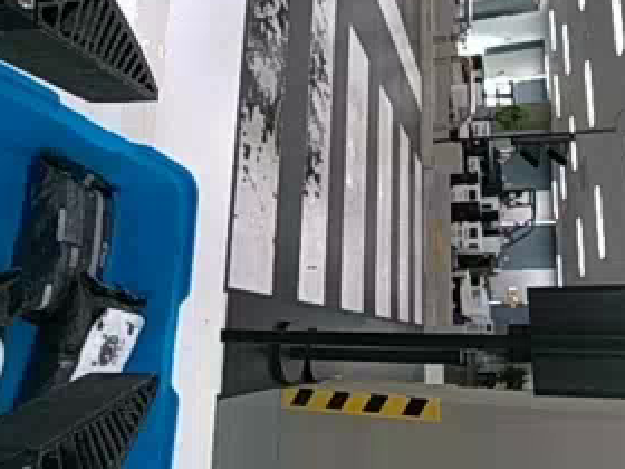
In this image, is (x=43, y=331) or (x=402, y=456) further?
(x=402, y=456)

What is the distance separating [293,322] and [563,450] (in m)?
1.406

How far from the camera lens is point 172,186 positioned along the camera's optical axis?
1.505 ft

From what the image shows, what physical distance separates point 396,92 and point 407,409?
4.016 m

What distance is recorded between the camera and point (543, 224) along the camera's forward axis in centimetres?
911.0

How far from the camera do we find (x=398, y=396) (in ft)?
7.412

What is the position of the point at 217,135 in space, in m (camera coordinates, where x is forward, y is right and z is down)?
(0.649, -0.125, -0.132)

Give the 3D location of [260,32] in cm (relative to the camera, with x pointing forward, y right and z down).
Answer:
(242.6, -26.0, -100.9)

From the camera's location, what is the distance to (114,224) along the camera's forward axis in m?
0.465

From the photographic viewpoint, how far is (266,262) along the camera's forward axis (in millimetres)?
2409

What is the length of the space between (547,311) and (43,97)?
1.517 meters

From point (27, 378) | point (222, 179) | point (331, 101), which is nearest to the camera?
point (27, 378)

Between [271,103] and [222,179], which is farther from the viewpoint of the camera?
[271,103]

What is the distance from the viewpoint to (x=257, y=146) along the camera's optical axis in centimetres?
236.6

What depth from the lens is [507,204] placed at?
935.4 centimetres

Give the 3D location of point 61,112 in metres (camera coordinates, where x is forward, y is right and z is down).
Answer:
(0.344, -0.175, -0.085)

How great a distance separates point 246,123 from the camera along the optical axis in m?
2.264

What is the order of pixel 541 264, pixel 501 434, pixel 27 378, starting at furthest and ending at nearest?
pixel 541 264 > pixel 501 434 > pixel 27 378

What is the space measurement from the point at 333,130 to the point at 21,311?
317.5 cm

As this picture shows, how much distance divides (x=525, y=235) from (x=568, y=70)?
309.2cm

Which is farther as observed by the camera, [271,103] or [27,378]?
[271,103]

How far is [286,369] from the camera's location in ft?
8.211

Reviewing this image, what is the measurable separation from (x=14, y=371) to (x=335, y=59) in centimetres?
344.6
